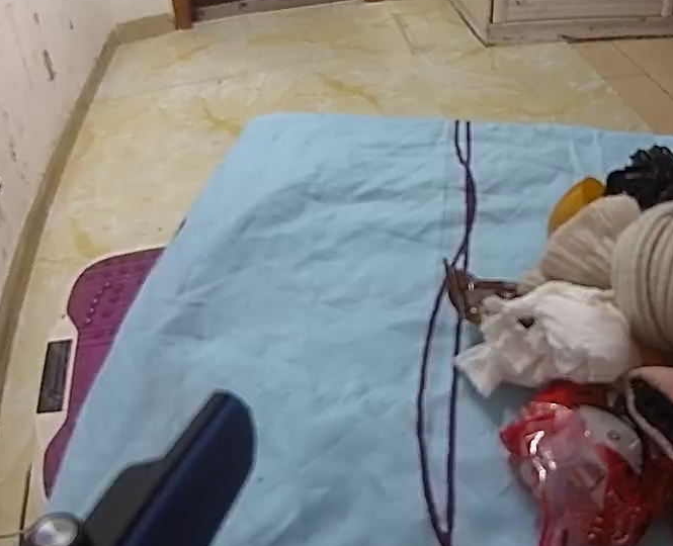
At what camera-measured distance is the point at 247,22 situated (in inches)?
96.77

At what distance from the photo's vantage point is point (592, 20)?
2.060 metres

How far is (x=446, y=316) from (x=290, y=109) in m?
1.723

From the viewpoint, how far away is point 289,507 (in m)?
0.206

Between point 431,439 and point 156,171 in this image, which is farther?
point 156,171

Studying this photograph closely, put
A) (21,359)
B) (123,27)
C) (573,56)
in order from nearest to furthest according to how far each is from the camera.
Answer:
(21,359), (573,56), (123,27)

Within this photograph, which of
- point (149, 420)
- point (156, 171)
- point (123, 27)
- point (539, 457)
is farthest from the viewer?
point (123, 27)

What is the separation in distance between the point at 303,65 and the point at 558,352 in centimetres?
206.6

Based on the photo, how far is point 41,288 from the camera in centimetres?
142.3

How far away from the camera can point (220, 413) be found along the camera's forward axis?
0.110 meters

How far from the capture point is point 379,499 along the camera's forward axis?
20.3 cm

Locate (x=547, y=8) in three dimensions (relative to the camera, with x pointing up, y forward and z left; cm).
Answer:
(96.6, 202.5, -72.7)

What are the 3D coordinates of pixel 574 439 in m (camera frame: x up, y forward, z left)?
(-0.053, 0.179, -0.072)

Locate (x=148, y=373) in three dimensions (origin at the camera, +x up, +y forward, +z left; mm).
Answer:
(-42, 255, 82)

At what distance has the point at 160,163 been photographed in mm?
1752

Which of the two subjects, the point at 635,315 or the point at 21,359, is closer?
the point at 635,315

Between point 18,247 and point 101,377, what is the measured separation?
1365mm

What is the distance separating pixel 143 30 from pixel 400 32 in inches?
44.56

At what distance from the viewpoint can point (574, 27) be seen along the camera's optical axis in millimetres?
2072

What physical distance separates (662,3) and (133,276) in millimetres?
2116

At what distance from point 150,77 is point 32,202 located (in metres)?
0.830

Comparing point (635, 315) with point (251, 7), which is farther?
point (251, 7)

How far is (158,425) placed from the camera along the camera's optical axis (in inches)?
9.34
